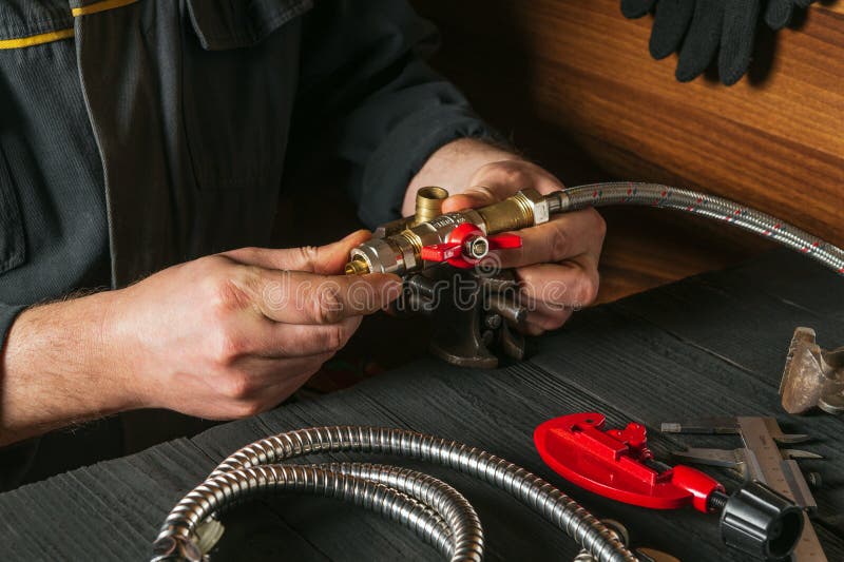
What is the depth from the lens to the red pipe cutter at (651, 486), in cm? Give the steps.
Edges: (535, 429), (802, 532)
Actual size across the view: about 22.5 cm
Apparent size = sqrt((802 - 535)^2 + (532 - 429)^2) = 286 px
Focal length: about 840 px
Depth = focal length * actual size / apparent size = 840 * 22.5 / 286 = 66.1 cm
